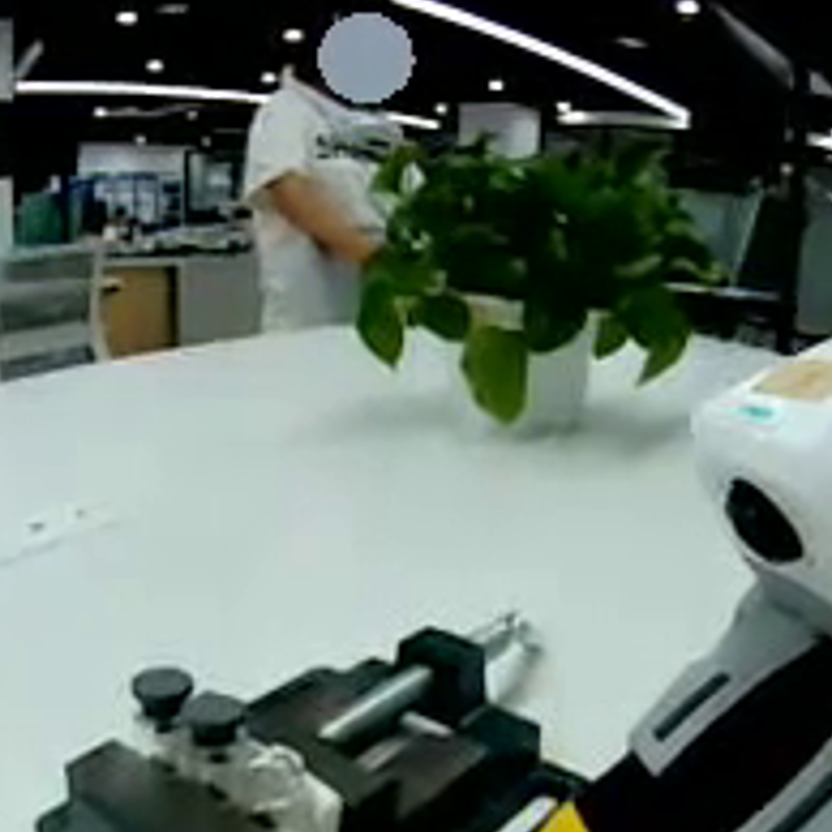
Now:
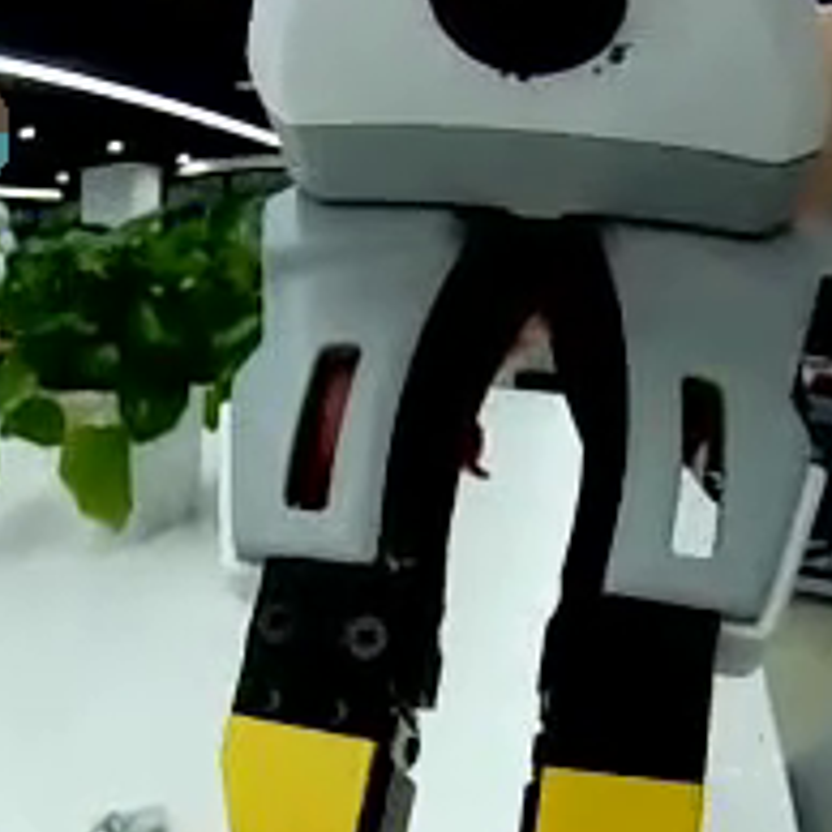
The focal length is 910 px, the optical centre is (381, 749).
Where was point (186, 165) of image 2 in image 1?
[566, 113]
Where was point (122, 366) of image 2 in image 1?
[529, 279]
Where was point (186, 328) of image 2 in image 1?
[589, 255]
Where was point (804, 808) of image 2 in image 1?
out of view
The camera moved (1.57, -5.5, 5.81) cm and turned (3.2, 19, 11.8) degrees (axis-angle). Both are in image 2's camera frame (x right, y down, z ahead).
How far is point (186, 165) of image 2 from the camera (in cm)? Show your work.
Match in image 1: (566, 113)
Lens distortion: too large to triangulate
Depth by eye ≈ 504.4 cm
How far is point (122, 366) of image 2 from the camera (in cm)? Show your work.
Match in image 1: (529, 279)
Lens distortion: too large to triangulate
Depth by eye ≈ 68.1 cm
